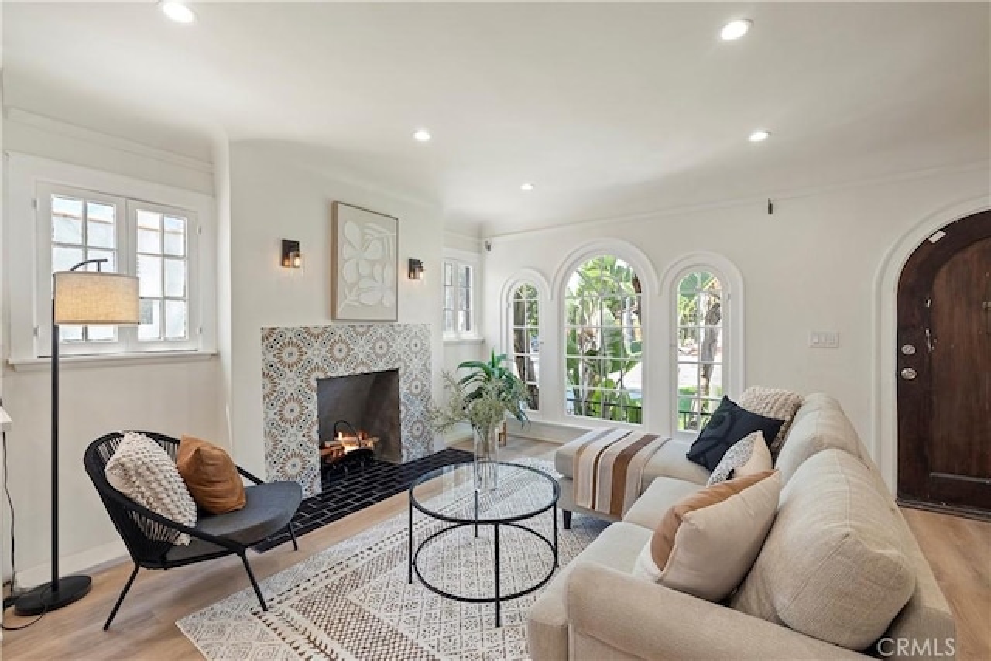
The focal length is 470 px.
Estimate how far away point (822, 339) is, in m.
3.69
